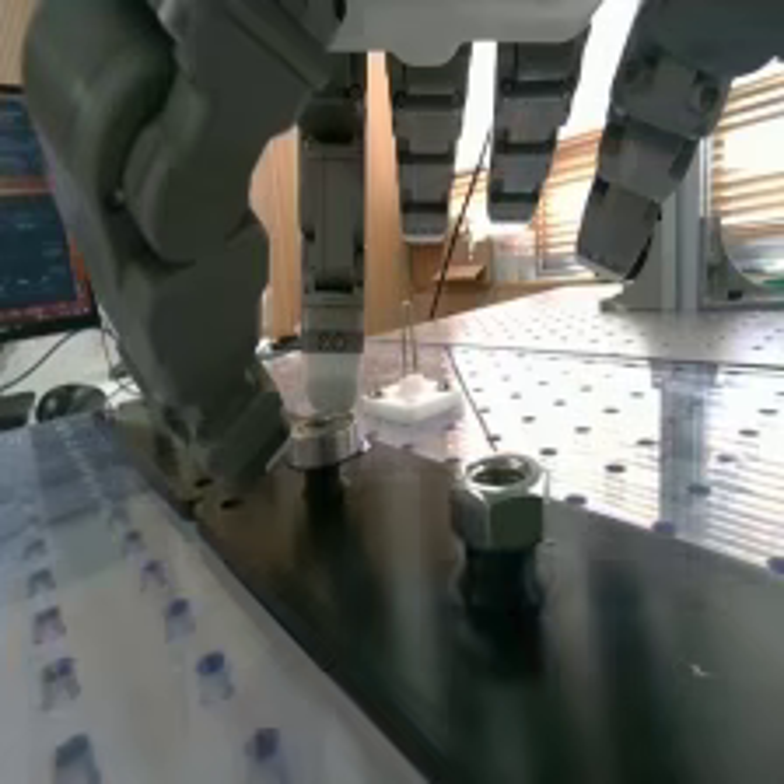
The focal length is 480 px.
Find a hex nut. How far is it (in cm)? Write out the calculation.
Pixel: (495, 498)
Edges: (498, 456), (498, 551)
Span in pixels = 551 − 456 = 95 px
Real span ≈ 1.9 cm
Distance from the camera = focal length × real span / span in pixels = 480 × 1.9 / 95 = 9.6 cm
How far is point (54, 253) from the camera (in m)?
0.841
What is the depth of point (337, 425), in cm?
14.6
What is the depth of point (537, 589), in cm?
9.4
